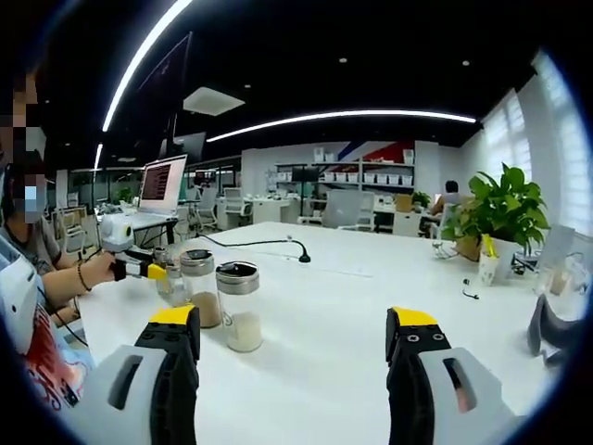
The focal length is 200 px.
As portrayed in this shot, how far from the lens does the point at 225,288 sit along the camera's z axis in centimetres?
21.0

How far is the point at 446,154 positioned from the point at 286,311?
5.62 metres

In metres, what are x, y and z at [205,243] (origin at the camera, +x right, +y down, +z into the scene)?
(-0.378, 0.089, 0.766)

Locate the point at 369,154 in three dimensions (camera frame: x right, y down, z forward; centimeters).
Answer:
(200.8, -183.4, 479.8)

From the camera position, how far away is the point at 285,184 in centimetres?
567.9

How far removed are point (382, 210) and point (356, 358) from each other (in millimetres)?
2743

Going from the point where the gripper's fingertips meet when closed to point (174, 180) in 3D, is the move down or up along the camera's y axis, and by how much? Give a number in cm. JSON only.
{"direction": "up", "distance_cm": 22.6}

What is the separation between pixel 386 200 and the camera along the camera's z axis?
3053 millimetres

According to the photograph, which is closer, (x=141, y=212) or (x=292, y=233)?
(x=141, y=212)

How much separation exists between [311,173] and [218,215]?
2253 mm

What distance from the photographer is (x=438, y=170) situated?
392.1 centimetres

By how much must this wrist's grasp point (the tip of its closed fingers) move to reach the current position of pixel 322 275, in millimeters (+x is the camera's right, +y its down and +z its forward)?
(64, 87, 378)

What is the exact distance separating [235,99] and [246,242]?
9.928 ft

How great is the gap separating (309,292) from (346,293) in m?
0.08

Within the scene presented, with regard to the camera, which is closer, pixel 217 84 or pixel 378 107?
pixel 217 84

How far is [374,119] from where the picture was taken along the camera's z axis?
4.12 m

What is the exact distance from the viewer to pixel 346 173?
5104mm

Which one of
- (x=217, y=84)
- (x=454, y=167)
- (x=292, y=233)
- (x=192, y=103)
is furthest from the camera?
(x=454, y=167)

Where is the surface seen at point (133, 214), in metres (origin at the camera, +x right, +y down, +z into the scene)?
(-0.740, -0.036, 0.677)

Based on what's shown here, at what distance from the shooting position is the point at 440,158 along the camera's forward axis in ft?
12.70

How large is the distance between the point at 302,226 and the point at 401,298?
2.952ft

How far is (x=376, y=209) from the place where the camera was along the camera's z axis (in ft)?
9.00

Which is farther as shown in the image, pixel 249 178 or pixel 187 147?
pixel 249 178

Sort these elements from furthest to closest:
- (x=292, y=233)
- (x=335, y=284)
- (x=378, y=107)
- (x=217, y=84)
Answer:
(x=378, y=107)
(x=217, y=84)
(x=292, y=233)
(x=335, y=284)

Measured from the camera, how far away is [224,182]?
5.64 meters

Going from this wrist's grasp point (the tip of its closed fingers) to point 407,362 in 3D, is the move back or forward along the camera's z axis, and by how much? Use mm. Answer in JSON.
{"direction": "back", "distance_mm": 75}

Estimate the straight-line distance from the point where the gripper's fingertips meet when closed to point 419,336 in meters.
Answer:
0.08
